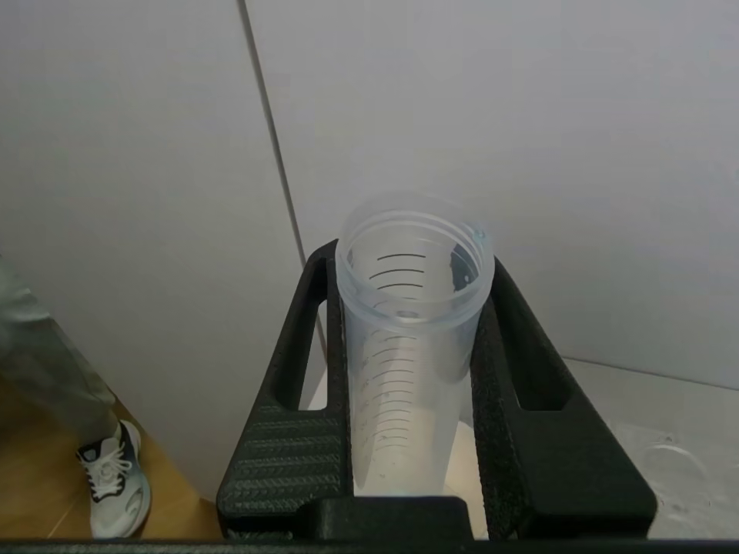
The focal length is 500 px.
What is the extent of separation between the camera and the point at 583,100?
25.2 cm

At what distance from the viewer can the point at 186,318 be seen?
1.866 feet

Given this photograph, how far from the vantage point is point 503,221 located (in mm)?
319

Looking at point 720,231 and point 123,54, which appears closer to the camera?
point 720,231

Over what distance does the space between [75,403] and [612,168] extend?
105.8cm

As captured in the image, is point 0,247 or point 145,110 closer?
point 145,110

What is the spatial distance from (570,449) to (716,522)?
0.264 m

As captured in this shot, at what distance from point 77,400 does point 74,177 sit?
70.9cm

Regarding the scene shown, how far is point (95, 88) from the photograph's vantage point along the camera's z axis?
35.1 cm

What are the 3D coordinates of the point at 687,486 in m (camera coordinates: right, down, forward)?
(0.175, 0.115, 0.275)

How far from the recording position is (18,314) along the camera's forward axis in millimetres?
820

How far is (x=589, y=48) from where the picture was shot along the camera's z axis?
0.770 ft

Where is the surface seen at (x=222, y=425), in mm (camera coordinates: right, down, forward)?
(-226, 230, 761)

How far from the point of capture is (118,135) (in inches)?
14.87

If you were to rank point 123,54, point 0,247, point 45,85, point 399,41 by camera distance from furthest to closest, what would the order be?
point 0,247, point 45,85, point 123,54, point 399,41

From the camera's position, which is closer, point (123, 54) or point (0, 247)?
point (123, 54)

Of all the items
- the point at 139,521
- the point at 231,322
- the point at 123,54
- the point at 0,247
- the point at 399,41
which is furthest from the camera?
the point at 139,521

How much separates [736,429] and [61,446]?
141.9 centimetres

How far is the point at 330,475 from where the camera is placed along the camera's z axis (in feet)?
0.225

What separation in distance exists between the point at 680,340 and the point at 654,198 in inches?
4.73

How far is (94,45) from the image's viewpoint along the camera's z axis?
0.323 meters

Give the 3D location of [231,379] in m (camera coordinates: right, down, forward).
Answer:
(-0.178, 0.132, 0.635)

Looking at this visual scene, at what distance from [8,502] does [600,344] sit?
1393mm
